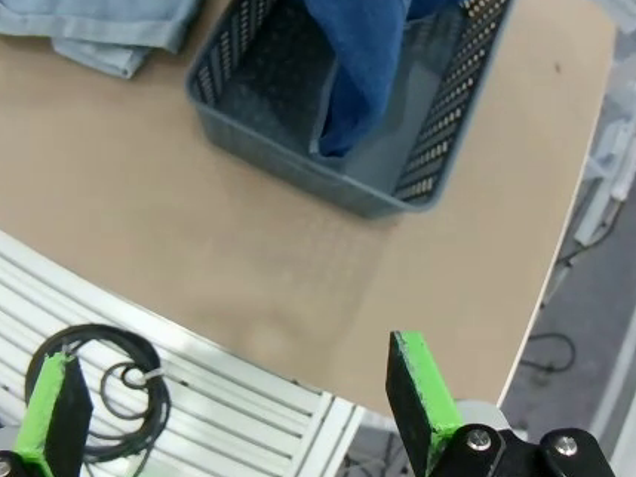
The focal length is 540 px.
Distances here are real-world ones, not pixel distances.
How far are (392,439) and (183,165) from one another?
1176mm

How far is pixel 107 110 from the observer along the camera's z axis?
19.83 inches

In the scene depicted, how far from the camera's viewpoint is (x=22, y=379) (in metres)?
0.59

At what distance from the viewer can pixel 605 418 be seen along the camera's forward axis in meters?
1.49

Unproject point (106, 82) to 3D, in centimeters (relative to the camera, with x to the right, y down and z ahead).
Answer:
(-21.8, -15.8, 50.6)

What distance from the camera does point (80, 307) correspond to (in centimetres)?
61.4

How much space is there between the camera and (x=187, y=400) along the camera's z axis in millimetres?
622

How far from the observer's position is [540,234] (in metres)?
0.57

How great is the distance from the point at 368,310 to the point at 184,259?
185 mm

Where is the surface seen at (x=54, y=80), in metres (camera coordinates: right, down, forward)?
(-0.276, -0.161, 0.497)

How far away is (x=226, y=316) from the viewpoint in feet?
1.65

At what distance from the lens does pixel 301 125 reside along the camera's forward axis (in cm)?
53.2

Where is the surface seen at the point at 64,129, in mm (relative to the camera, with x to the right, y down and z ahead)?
(-257, -108, 494)

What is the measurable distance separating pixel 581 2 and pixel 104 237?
659 millimetres

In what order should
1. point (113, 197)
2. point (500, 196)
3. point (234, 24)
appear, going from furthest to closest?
point (500, 196), point (113, 197), point (234, 24)

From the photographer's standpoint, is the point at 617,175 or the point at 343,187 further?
the point at 617,175

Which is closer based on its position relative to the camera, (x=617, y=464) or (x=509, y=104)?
(x=509, y=104)

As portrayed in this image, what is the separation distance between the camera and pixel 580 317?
1542 millimetres

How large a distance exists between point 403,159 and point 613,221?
1.37 metres

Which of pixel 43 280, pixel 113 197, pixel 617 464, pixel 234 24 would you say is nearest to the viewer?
pixel 234 24

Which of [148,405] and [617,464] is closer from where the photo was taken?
[148,405]

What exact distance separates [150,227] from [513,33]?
47.2cm

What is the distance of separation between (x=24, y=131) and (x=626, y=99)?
1739 millimetres
